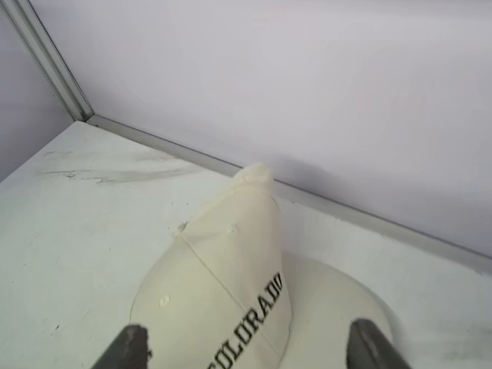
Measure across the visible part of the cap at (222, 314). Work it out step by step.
True size ~ 19.4 cm
Endpoints: (131, 315), (383, 314)
Size in pixels = sqrt((383 - 131)**2 + (315 - 314)**2) = 252 px
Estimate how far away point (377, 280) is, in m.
0.313
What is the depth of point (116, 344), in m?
0.083
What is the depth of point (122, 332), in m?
0.087
